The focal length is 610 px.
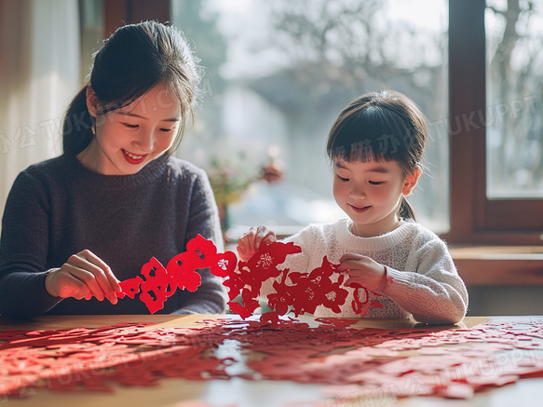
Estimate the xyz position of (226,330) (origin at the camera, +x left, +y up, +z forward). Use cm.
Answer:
(8, -23, 109)

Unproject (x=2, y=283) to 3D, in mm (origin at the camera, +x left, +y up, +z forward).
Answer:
(546, -162, 1234)

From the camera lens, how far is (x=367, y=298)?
1206mm

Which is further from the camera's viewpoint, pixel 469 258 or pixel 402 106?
pixel 469 258

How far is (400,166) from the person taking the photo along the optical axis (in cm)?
127

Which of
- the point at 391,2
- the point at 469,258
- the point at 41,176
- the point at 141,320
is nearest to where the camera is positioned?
the point at 141,320

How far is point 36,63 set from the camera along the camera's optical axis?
7.82 ft

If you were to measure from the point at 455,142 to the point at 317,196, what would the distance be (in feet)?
2.04

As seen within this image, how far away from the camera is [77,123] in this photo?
59.2 inches

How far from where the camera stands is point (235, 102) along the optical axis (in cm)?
271

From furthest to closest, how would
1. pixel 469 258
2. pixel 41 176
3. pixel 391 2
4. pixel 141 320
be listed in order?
pixel 391 2 → pixel 469 258 → pixel 41 176 → pixel 141 320

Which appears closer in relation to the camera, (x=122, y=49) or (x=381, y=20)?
(x=122, y=49)

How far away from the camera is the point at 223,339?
103 centimetres

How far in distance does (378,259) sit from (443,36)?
1.48 meters

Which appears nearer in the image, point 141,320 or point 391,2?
point 141,320

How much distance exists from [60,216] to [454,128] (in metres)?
1.62

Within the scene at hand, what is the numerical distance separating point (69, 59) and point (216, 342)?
1794 millimetres

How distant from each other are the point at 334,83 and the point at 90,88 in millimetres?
1407

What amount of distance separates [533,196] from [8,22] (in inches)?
85.7

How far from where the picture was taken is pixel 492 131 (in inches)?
97.0

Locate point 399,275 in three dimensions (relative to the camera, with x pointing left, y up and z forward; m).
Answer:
(-0.23, -0.13, 1.13)

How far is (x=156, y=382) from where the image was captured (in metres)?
0.81

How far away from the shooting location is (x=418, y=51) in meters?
2.51
